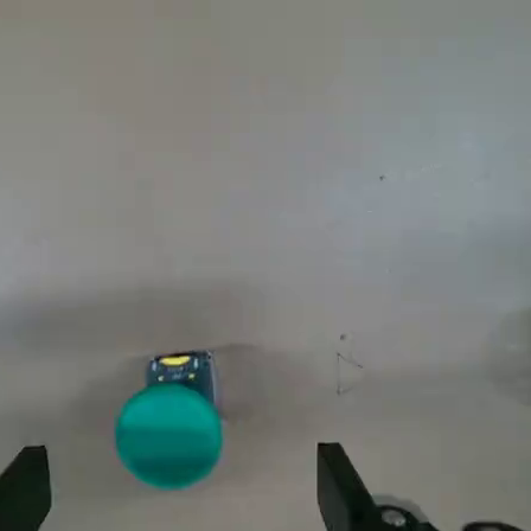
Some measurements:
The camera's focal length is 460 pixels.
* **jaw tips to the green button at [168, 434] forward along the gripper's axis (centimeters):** 1
